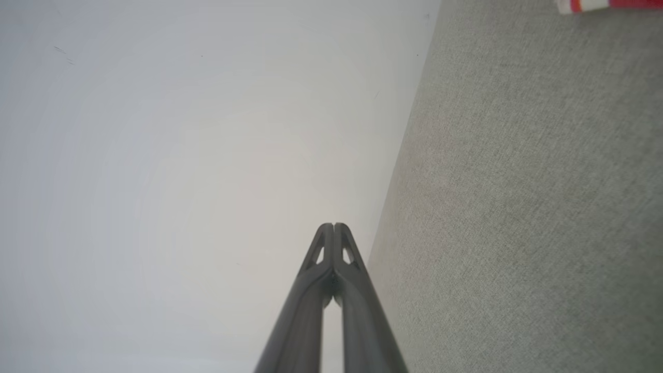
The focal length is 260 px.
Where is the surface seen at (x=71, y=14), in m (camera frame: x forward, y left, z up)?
(0.372, 0.404, 0.268)

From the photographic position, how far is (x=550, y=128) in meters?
0.137

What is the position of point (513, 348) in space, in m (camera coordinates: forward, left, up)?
(0.148, -0.110, -0.098)

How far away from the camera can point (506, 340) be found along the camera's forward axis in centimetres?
15.3

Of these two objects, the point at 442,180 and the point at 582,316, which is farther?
the point at 442,180

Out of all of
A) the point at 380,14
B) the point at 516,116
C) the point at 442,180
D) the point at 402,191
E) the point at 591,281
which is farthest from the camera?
the point at 380,14

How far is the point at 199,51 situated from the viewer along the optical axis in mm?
417

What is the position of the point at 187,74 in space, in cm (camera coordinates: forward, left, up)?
(42.7, 24.1, 18.8)

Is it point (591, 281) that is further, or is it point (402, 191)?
point (402, 191)

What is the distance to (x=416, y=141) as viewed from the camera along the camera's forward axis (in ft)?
1.019

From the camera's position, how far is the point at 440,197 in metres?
0.240

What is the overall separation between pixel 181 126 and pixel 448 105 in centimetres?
44.0

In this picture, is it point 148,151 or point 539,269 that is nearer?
point 539,269

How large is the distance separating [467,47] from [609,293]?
0.207m

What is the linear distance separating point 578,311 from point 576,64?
12.3cm

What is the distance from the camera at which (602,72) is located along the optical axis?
112mm

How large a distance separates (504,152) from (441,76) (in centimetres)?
13.6

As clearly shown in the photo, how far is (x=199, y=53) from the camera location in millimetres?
418

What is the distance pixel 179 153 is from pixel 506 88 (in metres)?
0.506

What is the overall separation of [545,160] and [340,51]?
390mm

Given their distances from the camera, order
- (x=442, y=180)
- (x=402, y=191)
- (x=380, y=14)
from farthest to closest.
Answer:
(x=380, y=14) > (x=402, y=191) > (x=442, y=180)

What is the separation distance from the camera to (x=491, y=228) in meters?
0.173

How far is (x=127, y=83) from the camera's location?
1.375 feet
